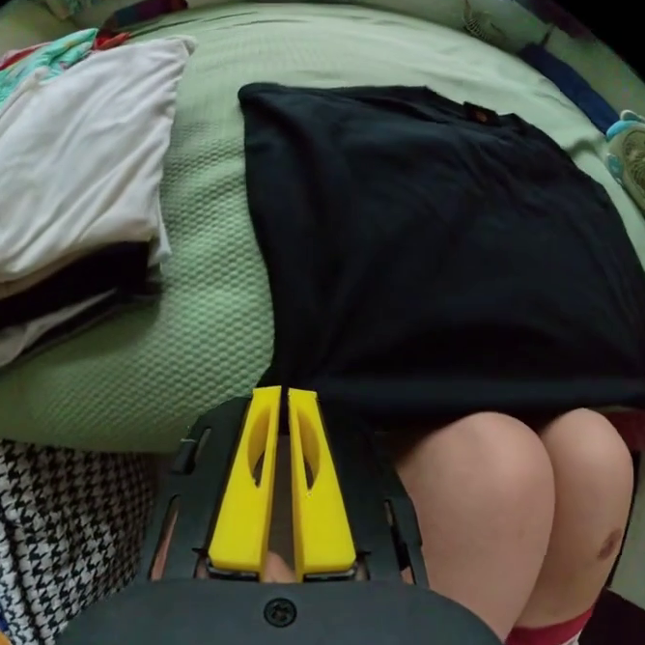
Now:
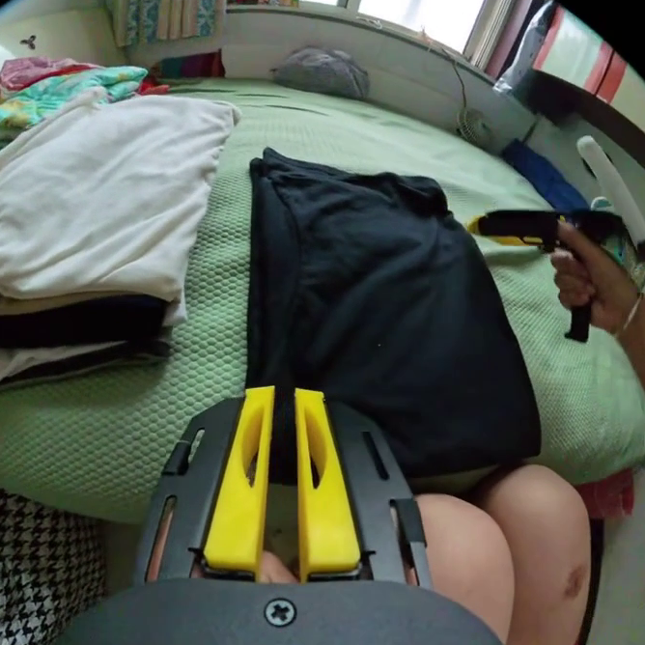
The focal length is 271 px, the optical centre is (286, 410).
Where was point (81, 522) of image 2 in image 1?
[128, 458]
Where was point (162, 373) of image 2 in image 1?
[158, 309]
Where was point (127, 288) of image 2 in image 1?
[105, 240]
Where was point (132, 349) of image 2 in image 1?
[127, 293]
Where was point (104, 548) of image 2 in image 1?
[155, 477]
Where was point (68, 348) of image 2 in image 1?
[70, 307]
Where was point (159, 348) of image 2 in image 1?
[151, 287]
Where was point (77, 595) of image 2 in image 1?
[134, 524]
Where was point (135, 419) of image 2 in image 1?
[141, 357]
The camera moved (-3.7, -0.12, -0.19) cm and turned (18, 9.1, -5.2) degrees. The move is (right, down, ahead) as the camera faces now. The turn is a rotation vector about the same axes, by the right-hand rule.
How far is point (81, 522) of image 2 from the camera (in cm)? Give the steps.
Same point in image 1: (128, 458)
Lens distortion: too large to triangulate
Depth by eye ≈ 47.5 cm
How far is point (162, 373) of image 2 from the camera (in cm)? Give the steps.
Same point in image 1: (158, 309)
Lens distortion: too large to triangulate
Depth by eye ≈ 22.0 cm
